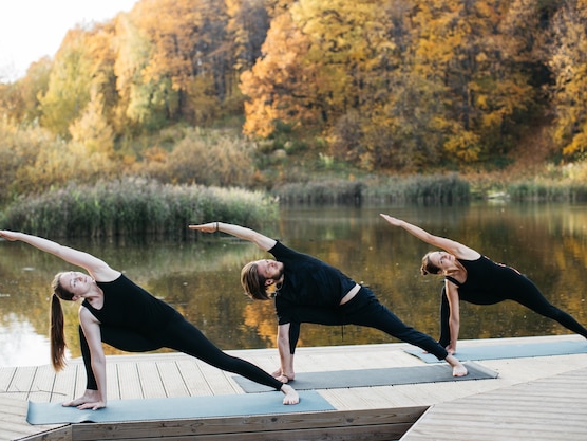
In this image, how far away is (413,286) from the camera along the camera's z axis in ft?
37.9

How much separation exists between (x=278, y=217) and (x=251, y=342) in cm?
1463

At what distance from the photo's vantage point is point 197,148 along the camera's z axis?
26.9m

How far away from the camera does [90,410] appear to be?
15.4 ft

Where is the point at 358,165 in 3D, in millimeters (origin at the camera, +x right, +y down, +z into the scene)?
(3000, -2537, 38879)

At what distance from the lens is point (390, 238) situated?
18456 millimetres

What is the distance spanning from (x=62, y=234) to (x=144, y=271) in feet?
19.4

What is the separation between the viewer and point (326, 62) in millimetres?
42283

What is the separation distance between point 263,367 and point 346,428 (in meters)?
1.36

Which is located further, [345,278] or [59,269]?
[59,269]

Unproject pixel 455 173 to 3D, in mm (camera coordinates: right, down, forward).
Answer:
(5839, -1674, 30320)

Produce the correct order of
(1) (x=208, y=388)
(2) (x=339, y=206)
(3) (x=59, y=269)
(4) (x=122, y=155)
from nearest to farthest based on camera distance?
(1) (x=208, y=388) → (3) (x=59, y=269) → (2) (x=339, y=206) → (4) (x=122, y=155)

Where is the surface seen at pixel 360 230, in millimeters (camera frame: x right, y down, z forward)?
(1592, 226, 19986)

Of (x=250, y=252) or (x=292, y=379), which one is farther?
(x=250, y=252)

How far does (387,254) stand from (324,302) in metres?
10.1

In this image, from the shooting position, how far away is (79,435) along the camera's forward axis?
446 cm

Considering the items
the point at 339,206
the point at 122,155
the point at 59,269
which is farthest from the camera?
the point at 122,155

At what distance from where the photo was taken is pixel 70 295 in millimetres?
4674

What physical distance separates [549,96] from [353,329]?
110 ft

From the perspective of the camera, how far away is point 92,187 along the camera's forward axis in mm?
19994

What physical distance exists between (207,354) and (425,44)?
37359 millimetres

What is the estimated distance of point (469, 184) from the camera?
30414 mm

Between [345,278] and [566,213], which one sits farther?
[566,213]
